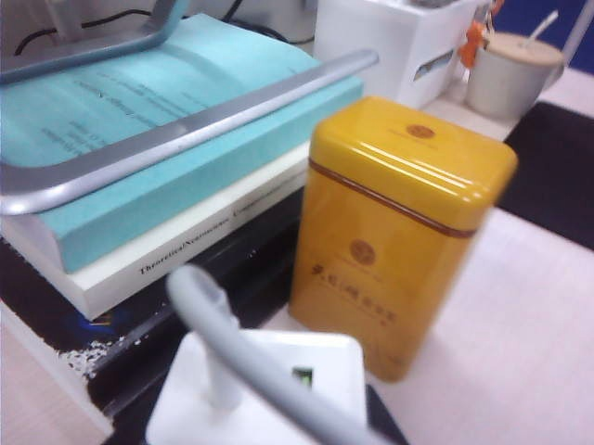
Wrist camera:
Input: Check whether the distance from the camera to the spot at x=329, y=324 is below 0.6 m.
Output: Yes.
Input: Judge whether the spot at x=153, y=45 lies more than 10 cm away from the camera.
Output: Yes.
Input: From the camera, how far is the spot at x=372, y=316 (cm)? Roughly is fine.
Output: 22 cm.
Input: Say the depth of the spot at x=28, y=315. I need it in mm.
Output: 191 mm.
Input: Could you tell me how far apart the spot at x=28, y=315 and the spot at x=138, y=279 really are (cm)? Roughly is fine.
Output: 5 cm.
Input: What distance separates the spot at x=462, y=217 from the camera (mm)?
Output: 163 mm.
